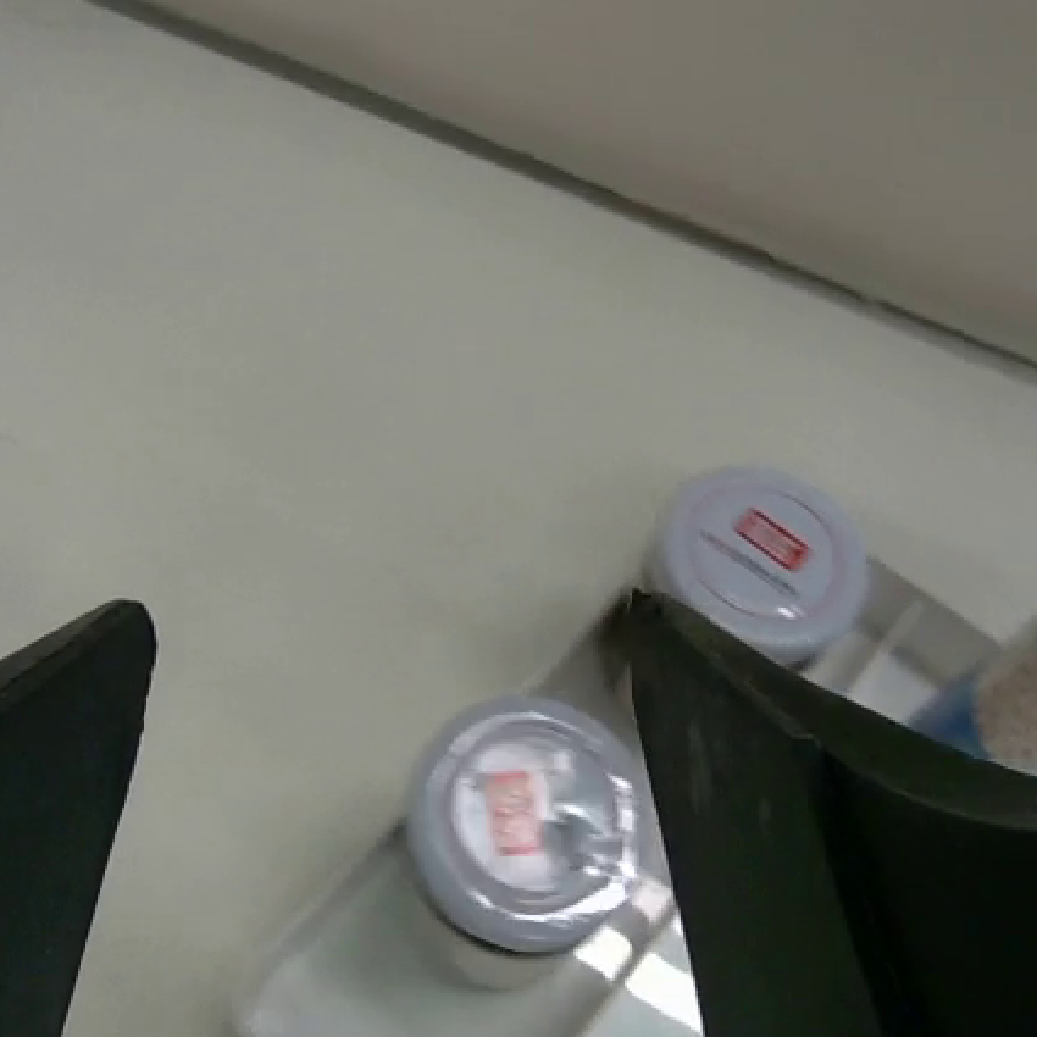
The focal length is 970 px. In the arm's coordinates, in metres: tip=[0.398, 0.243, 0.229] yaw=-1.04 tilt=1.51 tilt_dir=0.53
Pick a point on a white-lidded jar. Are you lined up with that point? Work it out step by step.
White-lidded jar: pixel (528, 813)
Where the gripper would land if lowered vertically: (390, 917)
Error right in the picture ≈ 0.034 m
Error up in the picture ≈ 0.003 m
Picture right, in the arm's axes = (cos(yaw), sin(yaw)) = (cos(-1.04), sin(-1.04)) = (0.506, -0.862)
Picture up, in the arm's axes = (-sin(yaw), cos(yaw)) = (0.862, 0.506)
Move = error right * picture right + error up * picture up = 0.034 * (0.506, -0.862) + 0.003 * (0.862, 0.506) = (0.020, -0.028) m
Goal = tip + move = (0.398, 0.243) + (0.020, -0.028) = (0.418, 0.215) m
Length of the move = sqrt(0.020^2 + (-0.028)^2) = 0.034 m
Lined up (within 0.02 m)? 0.034 >= 0.02, so no
